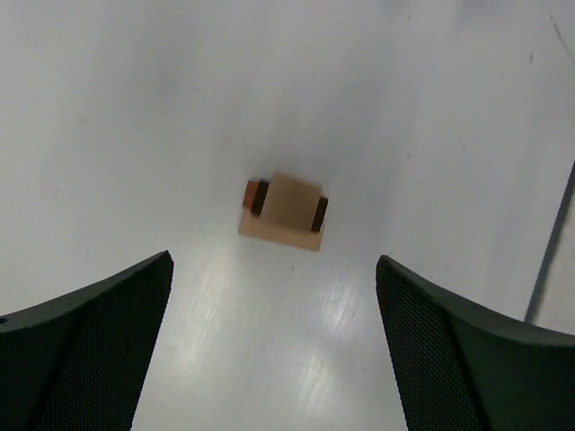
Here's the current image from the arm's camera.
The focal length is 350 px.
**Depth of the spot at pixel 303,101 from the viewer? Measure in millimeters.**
391 millimeters

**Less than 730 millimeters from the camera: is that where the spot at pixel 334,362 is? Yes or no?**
yes

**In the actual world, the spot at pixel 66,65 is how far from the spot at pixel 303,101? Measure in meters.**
0.260 meters

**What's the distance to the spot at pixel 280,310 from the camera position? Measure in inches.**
15.3 inches

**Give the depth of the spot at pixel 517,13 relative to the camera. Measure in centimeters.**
40.6 centimeters

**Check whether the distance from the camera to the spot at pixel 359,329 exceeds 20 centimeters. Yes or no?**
yes

